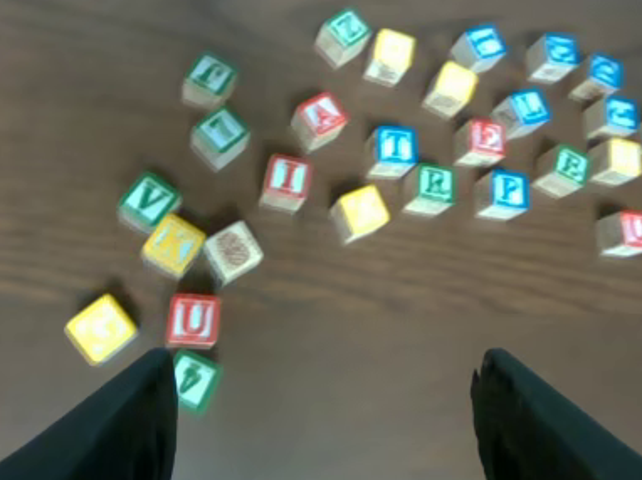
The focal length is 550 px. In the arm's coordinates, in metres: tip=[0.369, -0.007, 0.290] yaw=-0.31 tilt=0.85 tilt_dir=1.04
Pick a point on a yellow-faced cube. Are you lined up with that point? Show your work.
Yellow-faced cube: pixel (173, 244)
Going straight down, the gripper lands at: (212, 391)
Gap right in the image ≈ -0.031 m
Gap up in the image ≈ 0.092 m
Image right, in the arm's axes = (cos(yaw), sin(yaw)) = (cos(-0.31), sin(-0.31)) = (0.952, -0.305)
Image up, in the arm's axes = (-sin(yaw), cos(yaw)) = (0.305, 0.952)
Move = gap right × image right + gap up × image up = -0.031 × (0.952, -0.305) + 0.092 × (0.305, 0.952) = (-0.001, 0.097) m
Goal = tip + move = (0.369, -0.007) + (-0.001, 0.097) = (0.368, 0.090) m
Length of the move = √((-0.001)² + 0.097²) = 0.097 m
Lined up (within 0.02 m)? 0.097 ≥ 0.02, so no
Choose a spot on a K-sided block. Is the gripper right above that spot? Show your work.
K-sided block: pixel (320, 120)
Going straight down, the gripper lands at: (212, 391)
Gap right in the image ≈ 0.066 m
Gap up in the image ≈ 0.194 m
Image right, in the arm's axes = (cos(yaw), sin(yaw)) = (cos(-0.31), sin(-0.31)) = (0.952, -0.305)
Image up, in the arm's axes = (-sin(yaw), cos(yaw)) = (0.305, 0.952)
Move = gap right × image right + gap up × image up = 0.066 × (0.952, -0.305) + 0.194 × (0.305, 0.952) = (0.122, 0.165) m
Goal = tip + move = (0.369, -0.007) + (0.122, 0.165) = (0.491, 0.158) m
Length of the move = √(0.122² + 0.165²) = 0.205 m
Lined up (within 0.02 m)? 0.205 ≥ 0.02, so no
